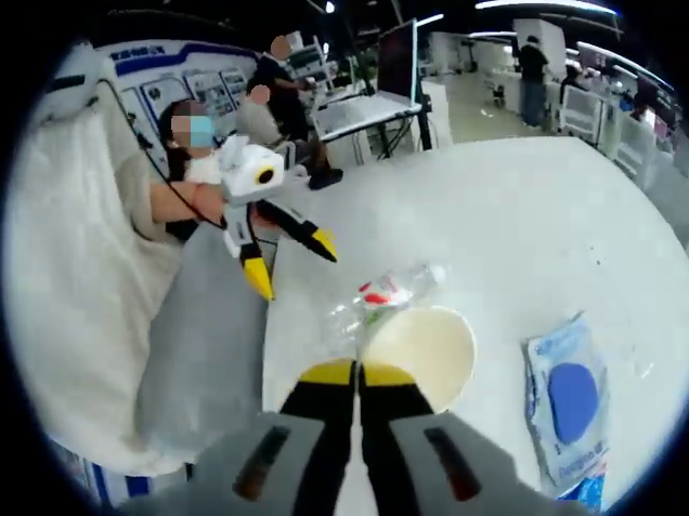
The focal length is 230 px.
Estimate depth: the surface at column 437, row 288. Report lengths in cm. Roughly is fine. 30
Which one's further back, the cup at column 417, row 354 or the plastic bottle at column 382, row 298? plastic bottle
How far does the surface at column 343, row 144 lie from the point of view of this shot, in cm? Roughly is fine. 178
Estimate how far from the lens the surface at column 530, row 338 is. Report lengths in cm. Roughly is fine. 21
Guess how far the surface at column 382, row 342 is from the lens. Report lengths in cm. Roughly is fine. 10
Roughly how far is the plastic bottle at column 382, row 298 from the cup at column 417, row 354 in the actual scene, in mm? 161
